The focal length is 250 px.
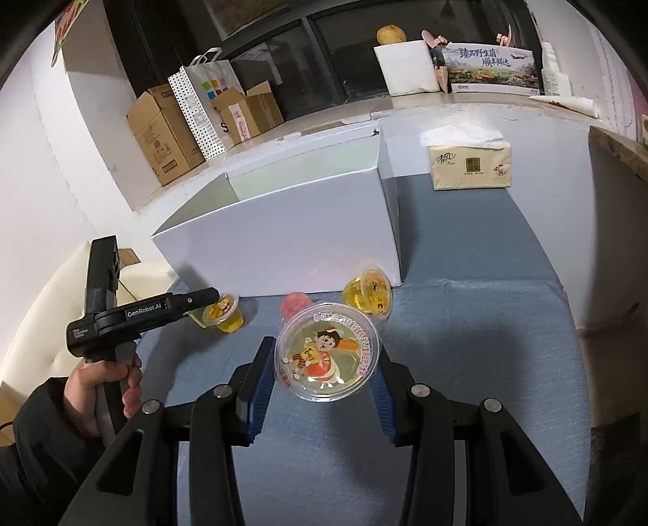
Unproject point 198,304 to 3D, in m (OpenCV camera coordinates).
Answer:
(-0.125, 0.025, 0.237)

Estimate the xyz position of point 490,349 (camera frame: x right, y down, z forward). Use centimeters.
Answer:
(13.2, 5.4, 15.4)

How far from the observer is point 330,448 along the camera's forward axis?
0.481 feet

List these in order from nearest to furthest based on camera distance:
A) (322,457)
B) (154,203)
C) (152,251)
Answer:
(322,457), (154,203), (152,251)

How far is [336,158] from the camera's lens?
0.343m

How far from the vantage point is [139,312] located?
173mm

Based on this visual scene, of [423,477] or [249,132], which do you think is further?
[249,132]

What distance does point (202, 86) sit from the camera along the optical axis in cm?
62.3

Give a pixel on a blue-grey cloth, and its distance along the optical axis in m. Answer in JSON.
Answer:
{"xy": [478, 323], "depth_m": 0.173}

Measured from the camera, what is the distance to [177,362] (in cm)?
25.7

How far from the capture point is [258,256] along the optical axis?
243 mm

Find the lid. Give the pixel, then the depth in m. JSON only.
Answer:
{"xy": [327, 356], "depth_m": 0.102}

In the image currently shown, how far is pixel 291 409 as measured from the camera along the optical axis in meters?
0.178

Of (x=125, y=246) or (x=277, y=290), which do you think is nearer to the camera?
(x=277, y=290)

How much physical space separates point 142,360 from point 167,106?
857 millimetres

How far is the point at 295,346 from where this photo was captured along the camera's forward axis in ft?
0.358

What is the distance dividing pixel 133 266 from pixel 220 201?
3.198 ft

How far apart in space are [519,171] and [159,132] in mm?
1078

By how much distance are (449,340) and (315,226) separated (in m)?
0.143
